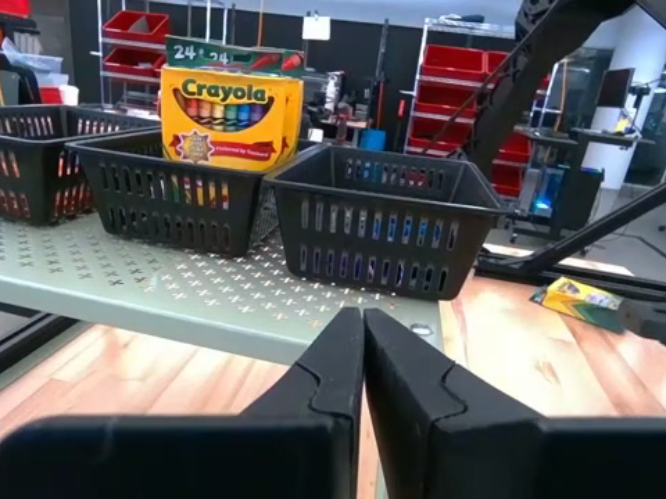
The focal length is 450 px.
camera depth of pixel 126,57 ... 461 cm.
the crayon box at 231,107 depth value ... 27 cm.
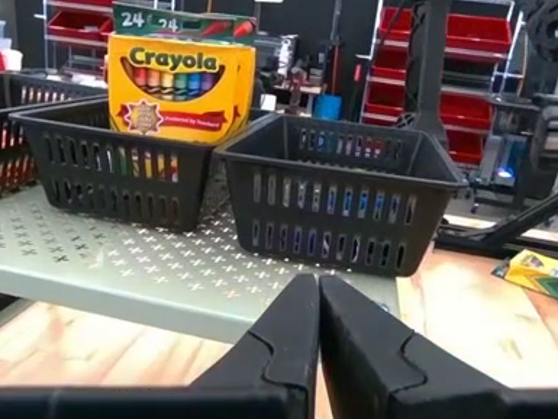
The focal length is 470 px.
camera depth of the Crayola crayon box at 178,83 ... 27 cm.
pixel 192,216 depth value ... 25 cm.
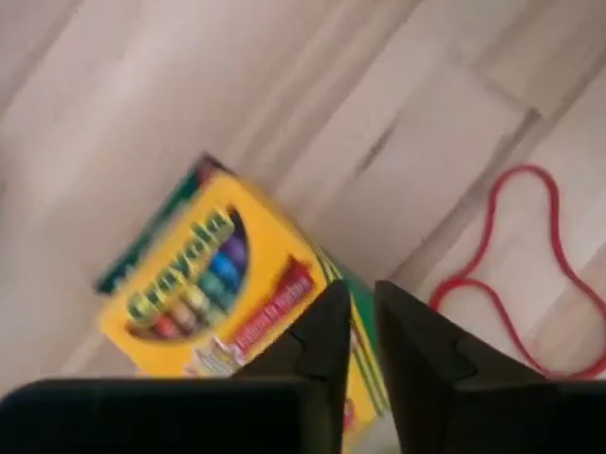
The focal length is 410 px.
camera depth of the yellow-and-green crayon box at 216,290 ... 14 cm.
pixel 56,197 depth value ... 18 cm.
